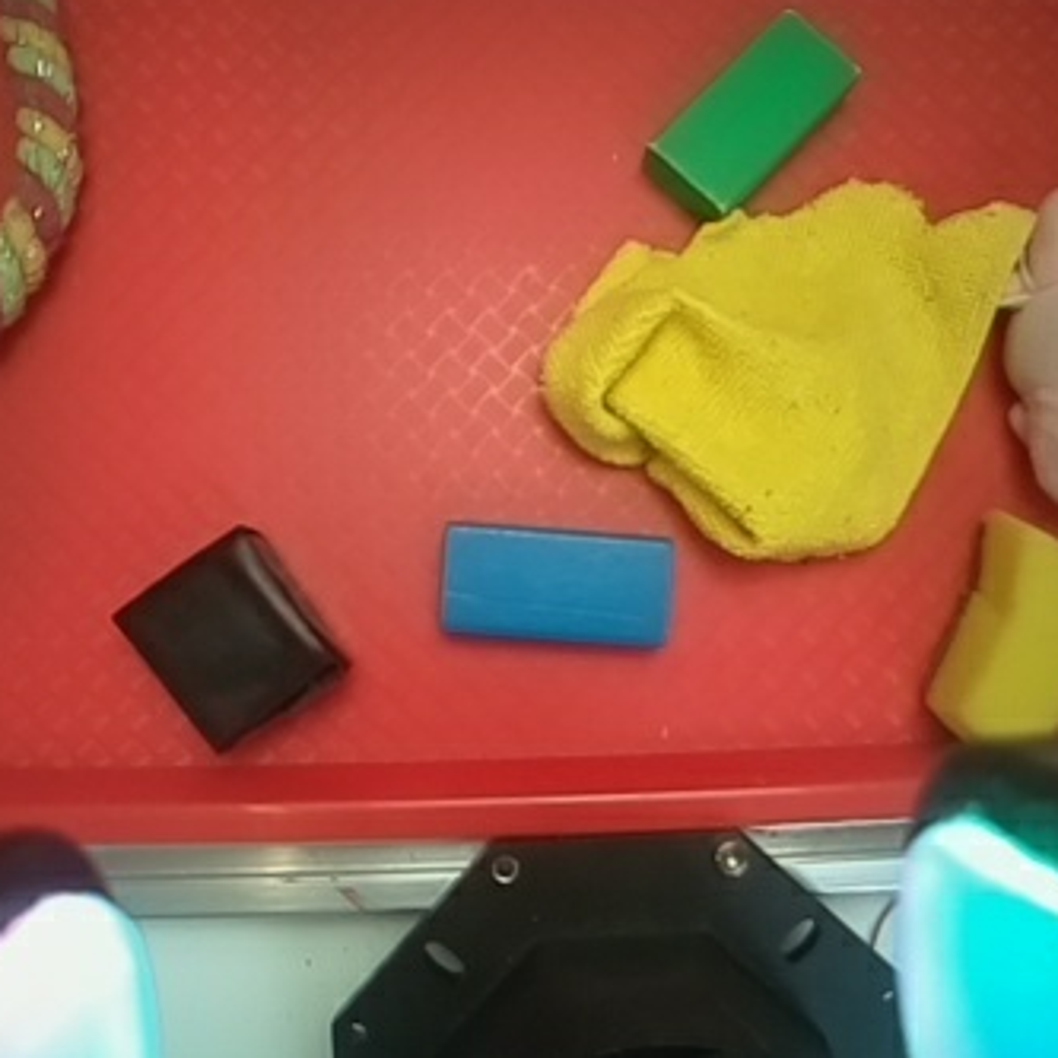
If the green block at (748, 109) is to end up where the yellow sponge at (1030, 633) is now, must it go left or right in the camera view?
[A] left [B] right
[B] right
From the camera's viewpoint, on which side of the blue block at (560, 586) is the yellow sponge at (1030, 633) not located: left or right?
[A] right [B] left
[B] left
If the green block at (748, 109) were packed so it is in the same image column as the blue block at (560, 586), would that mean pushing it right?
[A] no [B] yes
[A] no
